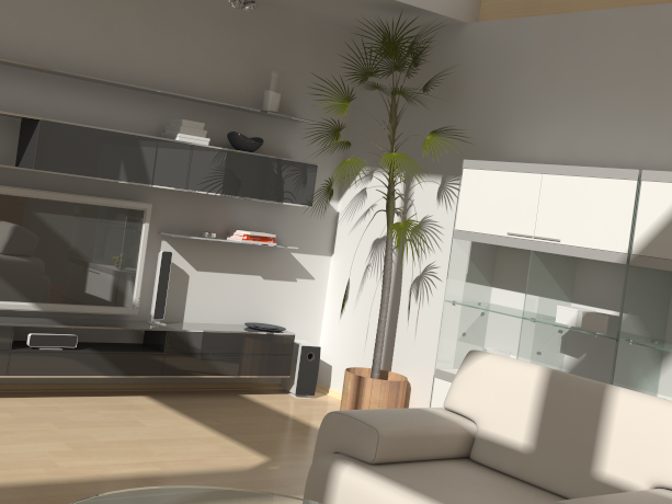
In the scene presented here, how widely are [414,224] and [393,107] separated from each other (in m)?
0.79

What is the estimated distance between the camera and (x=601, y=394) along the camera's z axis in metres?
3.67

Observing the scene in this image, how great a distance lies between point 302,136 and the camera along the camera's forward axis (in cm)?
704

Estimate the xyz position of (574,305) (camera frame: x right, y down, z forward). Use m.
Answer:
(1.36, 0.30, 5.60)

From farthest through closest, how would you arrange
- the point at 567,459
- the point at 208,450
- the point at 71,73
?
the point at 71,73, the point at 208,450, the point at 567,459

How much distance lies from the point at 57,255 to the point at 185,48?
1.61 meters

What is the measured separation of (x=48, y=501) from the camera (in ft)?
13.3

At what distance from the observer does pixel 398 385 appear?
636cm

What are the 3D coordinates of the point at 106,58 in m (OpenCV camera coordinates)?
(-1.44, -1.22, 6.02)

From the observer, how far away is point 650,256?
195 inches

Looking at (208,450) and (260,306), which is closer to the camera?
(208,450)

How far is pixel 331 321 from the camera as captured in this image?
7.28 m

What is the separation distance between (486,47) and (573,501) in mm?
3831

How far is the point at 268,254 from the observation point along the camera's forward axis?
6975mm

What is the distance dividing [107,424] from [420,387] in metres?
2.12

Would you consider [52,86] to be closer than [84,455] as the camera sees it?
No

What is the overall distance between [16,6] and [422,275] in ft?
10.1

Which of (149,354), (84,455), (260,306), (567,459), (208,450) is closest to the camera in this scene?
(567,459)

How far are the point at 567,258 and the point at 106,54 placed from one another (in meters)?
3.06

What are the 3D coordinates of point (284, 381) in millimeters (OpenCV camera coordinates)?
(-376, 940, 7084)

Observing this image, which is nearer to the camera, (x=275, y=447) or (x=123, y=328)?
(x=275, y=447)

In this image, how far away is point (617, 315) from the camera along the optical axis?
17.6 feet

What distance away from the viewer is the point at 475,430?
13.2 ft
